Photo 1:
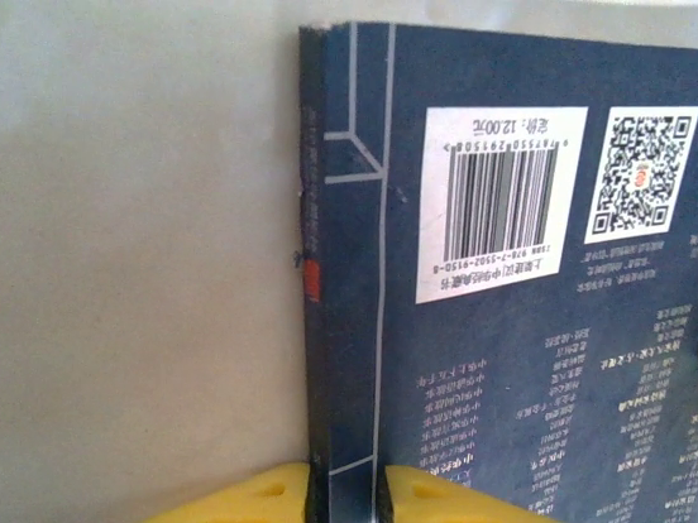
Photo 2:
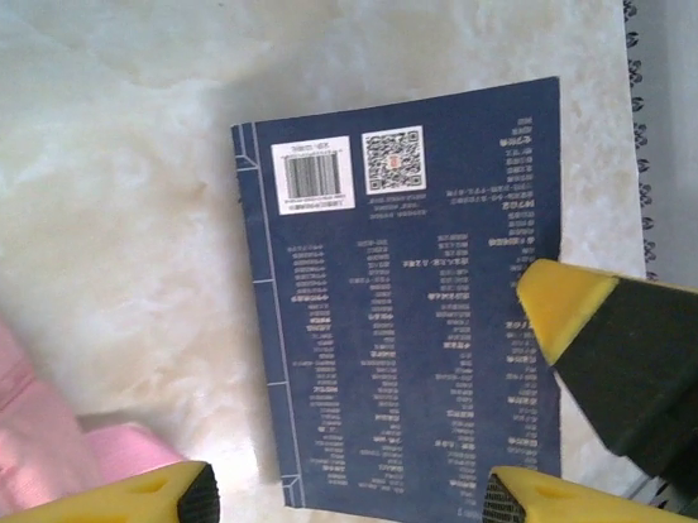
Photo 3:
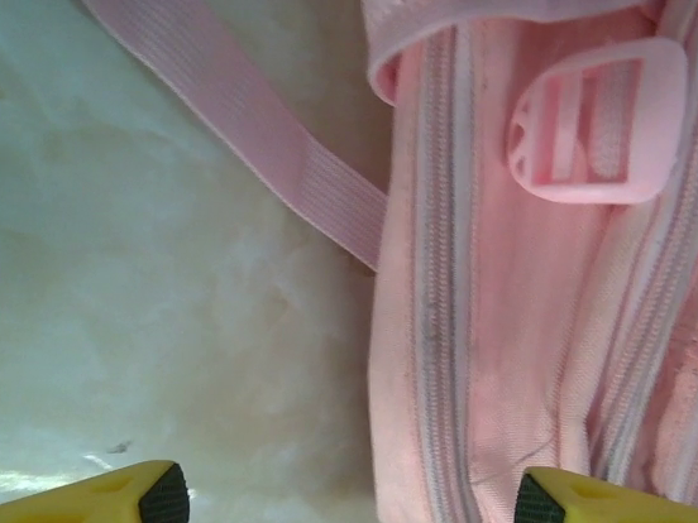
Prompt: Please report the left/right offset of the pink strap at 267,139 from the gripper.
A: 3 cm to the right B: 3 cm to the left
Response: B

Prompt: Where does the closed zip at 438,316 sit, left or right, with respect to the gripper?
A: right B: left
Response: A

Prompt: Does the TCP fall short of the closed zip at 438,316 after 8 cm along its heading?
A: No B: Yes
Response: A

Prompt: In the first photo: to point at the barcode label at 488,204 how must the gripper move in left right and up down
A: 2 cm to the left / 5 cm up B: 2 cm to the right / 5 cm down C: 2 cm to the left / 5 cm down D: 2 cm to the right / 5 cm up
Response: D

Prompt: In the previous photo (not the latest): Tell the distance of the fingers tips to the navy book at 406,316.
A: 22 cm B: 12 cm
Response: B

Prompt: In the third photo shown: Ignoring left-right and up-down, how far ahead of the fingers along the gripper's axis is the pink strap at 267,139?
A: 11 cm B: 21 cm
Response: A

